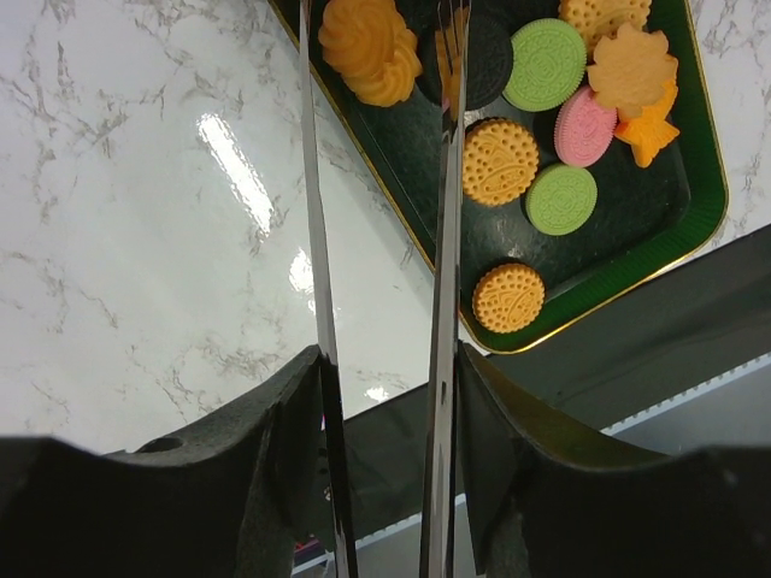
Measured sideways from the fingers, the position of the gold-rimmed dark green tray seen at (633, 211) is 6.3 in right.
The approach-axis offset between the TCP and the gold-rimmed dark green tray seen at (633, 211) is 6.1 in.
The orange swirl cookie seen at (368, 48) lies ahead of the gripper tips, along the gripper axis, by 5.7 in.
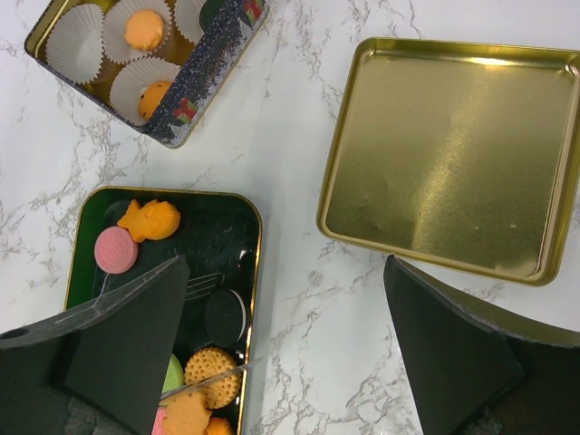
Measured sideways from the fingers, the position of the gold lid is 5.2 in right.
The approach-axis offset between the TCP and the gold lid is 5.4 in.
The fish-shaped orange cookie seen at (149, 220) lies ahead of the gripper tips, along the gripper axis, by 4.8 in.
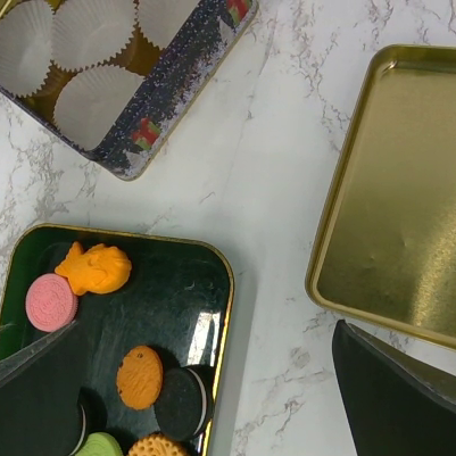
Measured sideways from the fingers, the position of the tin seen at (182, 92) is 0.7 in left.
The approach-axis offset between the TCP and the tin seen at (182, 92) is 8.7 in.
